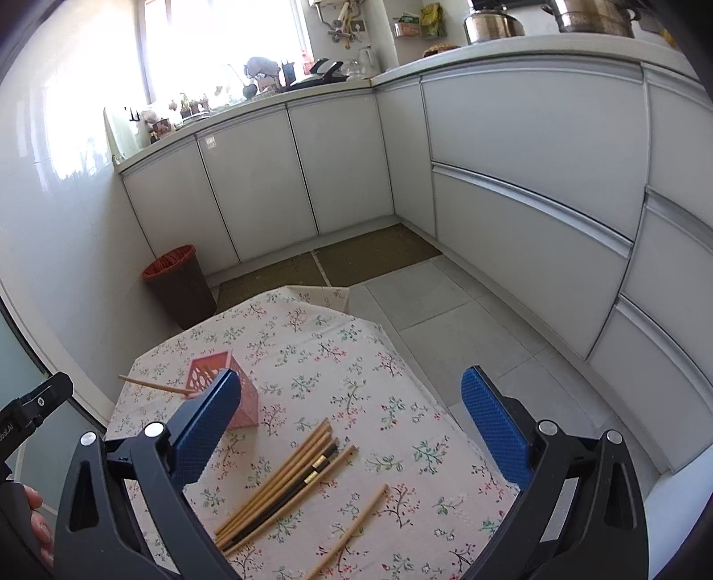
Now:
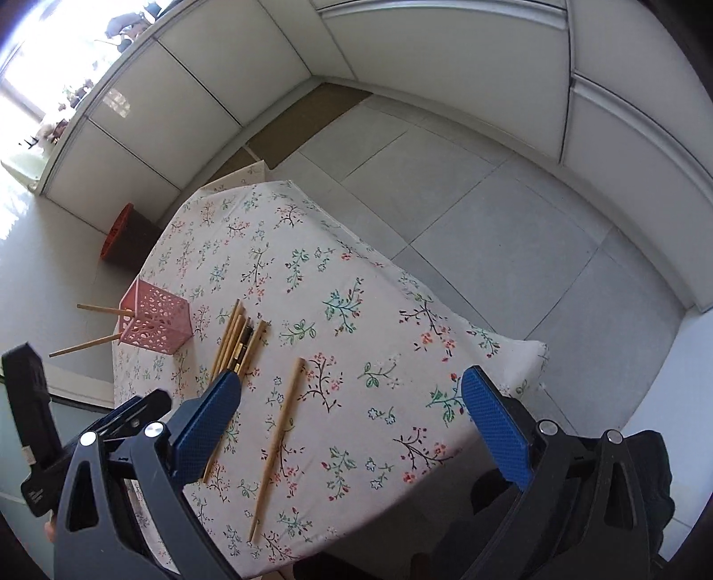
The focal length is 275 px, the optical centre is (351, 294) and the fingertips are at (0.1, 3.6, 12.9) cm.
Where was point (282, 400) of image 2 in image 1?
[356, 512]
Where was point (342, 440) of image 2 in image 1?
[406, 549]
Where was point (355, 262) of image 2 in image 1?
[444, 423]
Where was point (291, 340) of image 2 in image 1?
[377, 468]
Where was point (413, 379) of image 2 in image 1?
[473, 512]
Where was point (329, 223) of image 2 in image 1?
[415, 380]
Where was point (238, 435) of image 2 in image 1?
[293, 529]
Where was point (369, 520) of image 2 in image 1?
out of view
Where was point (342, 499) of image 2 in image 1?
out of view
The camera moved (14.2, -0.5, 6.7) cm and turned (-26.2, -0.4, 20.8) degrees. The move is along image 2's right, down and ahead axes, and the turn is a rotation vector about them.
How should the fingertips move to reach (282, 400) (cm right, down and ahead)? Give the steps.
In image 1: (356, 512)
Lens distortion: too large to triangulate
Depth ≈ 25.4 cm
Right of the camera ≈ -6.9 cm
Down from the camera ≈ 10.5 cm
From the fingertips = (right, down, depth) - fingertips = (-6.9, 10.5, 25.4) - (0.1, 3.6, 12.9) = (-7.0, 6.9, 12.5) cm
Between the fingers? no
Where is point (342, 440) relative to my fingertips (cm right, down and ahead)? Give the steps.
In image 1: (406, 549)
Lens distortion: too large to triangulate
Depth ≈ 21.6 cm
Right of the camera ≈ -0.9 cm
Down from the camera ≈ 12.7 cm
From the fingertips = (right, down, depth) - fingertips = (-0.9, 12.7, 21.6) - (0.1, 3.6, 12.9) = (-1.0, 9.1, 8.7) cm
Between the fingers? no
